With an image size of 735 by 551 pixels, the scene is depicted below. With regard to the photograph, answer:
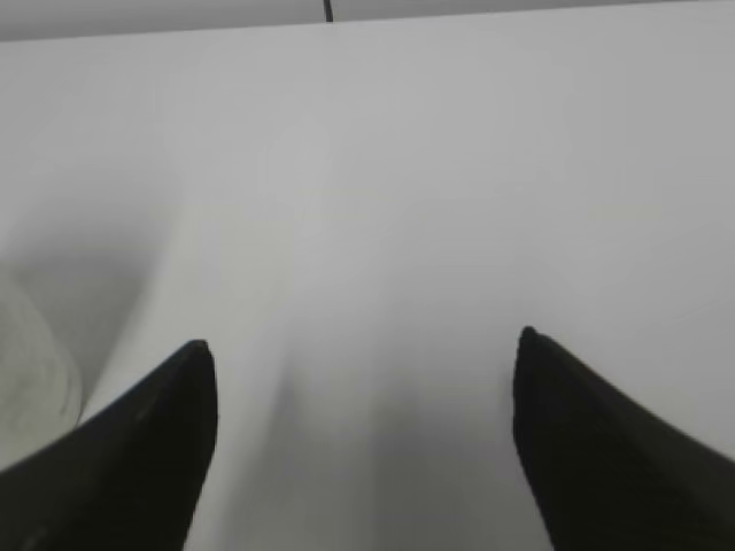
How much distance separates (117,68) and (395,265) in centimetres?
21.4

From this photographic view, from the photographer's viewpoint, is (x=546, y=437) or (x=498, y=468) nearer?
(x=546, y=437)

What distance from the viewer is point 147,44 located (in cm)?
33.2

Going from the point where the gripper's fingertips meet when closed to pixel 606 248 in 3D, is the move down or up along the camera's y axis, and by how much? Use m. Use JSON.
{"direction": "up", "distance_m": 0.028}

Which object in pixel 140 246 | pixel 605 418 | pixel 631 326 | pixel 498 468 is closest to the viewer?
pixel 605 418

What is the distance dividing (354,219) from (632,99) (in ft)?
0.473

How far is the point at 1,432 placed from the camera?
0.490 feet

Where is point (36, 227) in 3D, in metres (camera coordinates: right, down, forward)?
(-0.141, -0.011, 0.240)

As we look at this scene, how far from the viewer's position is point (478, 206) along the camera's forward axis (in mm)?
228

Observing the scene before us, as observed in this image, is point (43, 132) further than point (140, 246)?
Yes

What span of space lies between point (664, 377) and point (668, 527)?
12.3 centimetres

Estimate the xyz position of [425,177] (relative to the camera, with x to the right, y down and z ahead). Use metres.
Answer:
(0.024, -0.033, 0.241)

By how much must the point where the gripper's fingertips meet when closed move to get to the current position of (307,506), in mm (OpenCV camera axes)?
(-17, 46, 39)

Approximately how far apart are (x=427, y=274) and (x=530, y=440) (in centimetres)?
10.1

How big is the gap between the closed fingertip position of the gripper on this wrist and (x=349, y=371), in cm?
6.6

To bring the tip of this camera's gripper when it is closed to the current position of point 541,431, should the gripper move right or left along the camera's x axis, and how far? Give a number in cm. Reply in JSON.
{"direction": "right", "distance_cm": 3.3}

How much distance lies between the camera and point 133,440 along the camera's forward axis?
3.16 inches

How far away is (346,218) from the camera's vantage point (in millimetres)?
229

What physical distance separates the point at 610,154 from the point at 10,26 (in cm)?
35.8

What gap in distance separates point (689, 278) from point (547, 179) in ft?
0.215

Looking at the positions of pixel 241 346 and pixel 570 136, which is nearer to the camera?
pixel 241 346

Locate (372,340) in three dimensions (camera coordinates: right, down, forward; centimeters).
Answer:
(0.1, 2.9, 19.2)

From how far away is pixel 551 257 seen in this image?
208 millimetres

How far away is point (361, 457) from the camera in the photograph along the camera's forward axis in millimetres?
167

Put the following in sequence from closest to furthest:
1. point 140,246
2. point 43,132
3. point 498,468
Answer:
point 498,468, point 140,246, point 43,132

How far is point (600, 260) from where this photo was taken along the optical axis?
8.09 inches

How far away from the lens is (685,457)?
76mm
